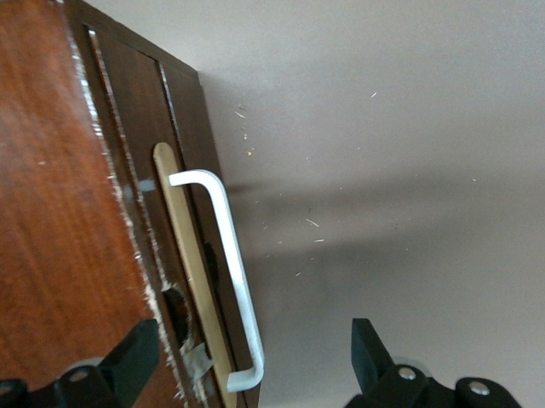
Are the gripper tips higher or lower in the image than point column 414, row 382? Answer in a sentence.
The gripper tips are higher in the image.
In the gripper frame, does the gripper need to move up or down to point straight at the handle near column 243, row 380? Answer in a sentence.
For pointing at the handle near column 243, row 380, the required vertical shift in gripper coordinates is down.
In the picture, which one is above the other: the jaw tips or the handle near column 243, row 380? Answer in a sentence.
In the picture, the jaw tips are above the handle near column 243, row 380.
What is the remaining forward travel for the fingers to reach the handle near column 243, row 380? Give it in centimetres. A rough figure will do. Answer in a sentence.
Depth-wise, along the approach, the handle near column 243, row 380 lies in front of the fingers by 6 cm.
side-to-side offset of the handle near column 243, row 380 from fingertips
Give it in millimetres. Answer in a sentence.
The lateral offset of the handle near column 243, row 380 from the gripper fingertips is 13 mm to the left.
